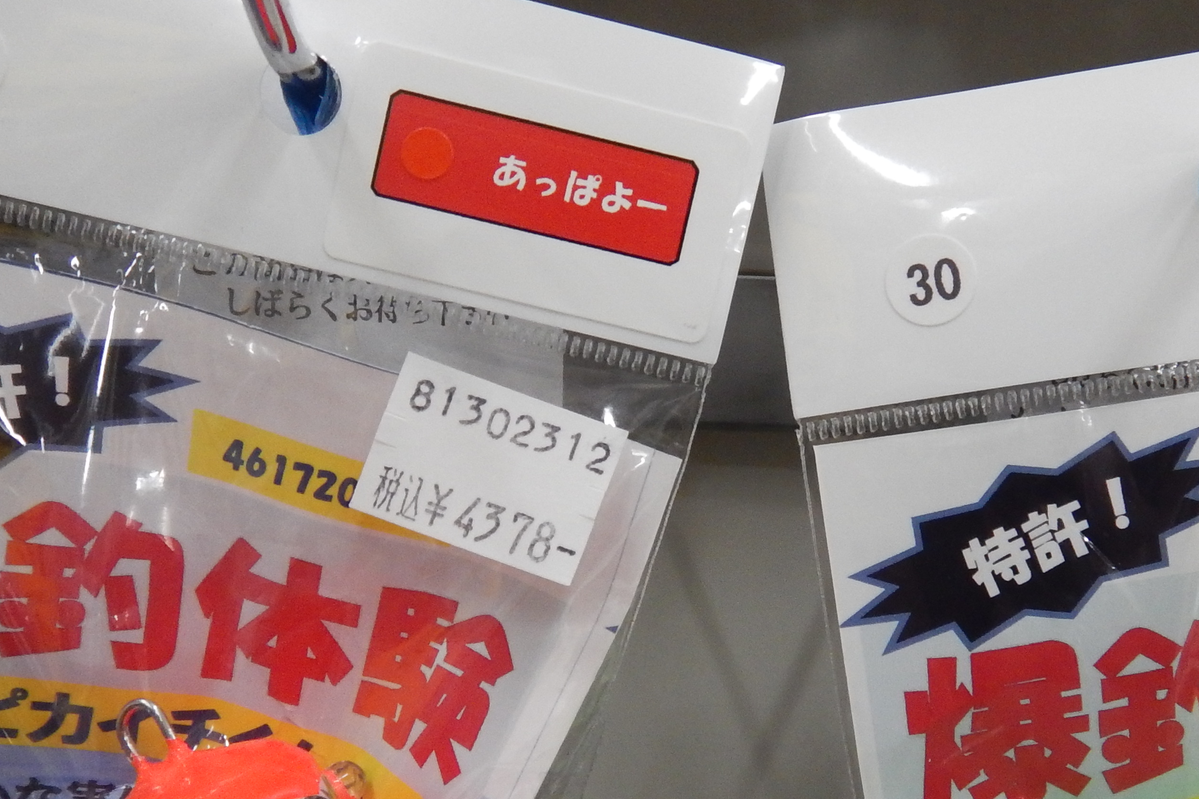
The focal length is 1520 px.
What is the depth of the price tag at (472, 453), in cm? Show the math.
Endpoints: (377, 429), (599, 510)
Actual span ≈ 2.3 cm
Span in pixels = √((599 - 377)² + (510 - 429)²) = 236 px
Depth = focal length · actual span / span in pixels = 1520 · 2.3 / 236 = 14.8 cm
